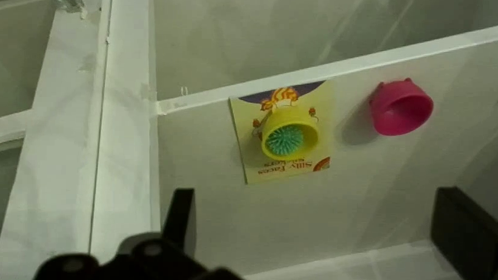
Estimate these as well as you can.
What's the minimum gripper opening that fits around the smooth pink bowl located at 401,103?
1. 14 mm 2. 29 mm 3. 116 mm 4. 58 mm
4.
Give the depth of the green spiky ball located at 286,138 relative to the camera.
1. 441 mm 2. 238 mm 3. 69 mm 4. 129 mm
1.
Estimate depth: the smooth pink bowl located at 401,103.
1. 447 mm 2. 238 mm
1.
